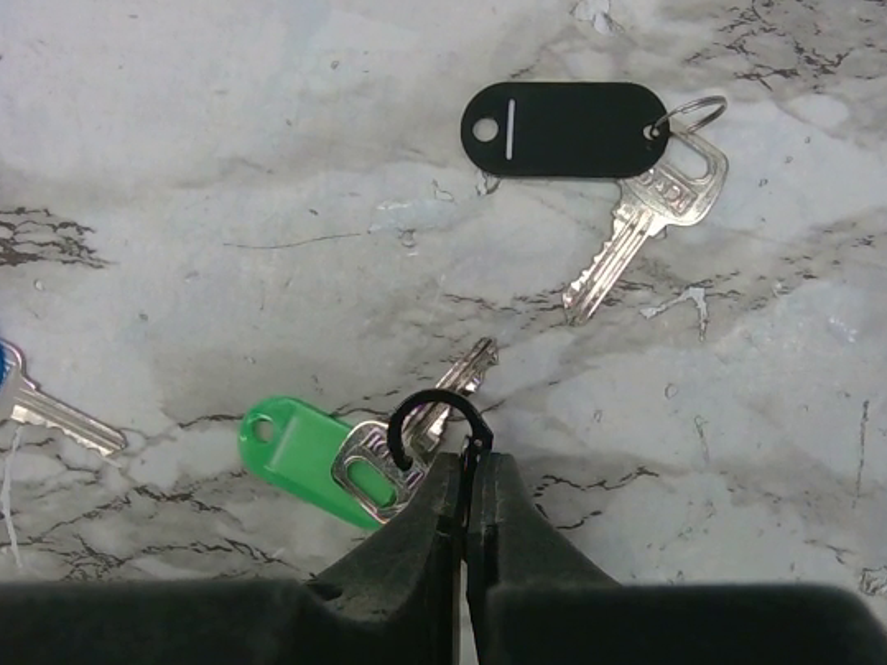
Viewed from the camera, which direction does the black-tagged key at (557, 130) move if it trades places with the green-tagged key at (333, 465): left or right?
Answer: left
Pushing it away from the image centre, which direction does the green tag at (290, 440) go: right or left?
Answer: left
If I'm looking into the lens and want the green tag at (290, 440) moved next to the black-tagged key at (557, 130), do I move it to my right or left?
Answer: left
